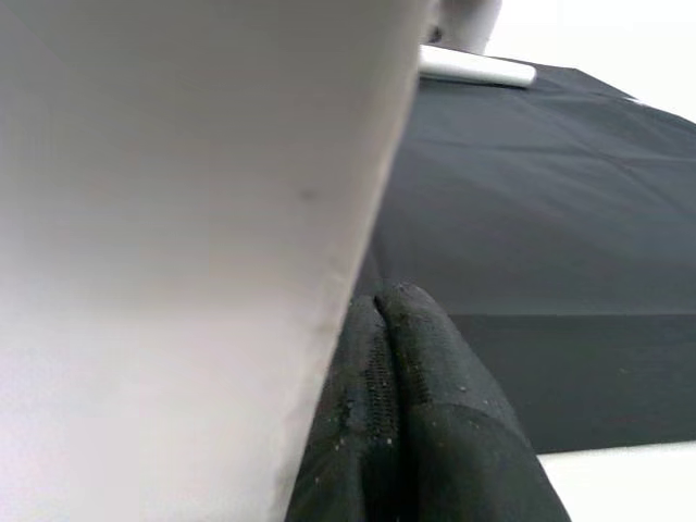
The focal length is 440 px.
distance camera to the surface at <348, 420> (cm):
6
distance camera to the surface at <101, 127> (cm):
8
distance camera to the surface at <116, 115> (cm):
8
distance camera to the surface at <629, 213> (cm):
39
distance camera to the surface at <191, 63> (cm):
8
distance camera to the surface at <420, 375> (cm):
6
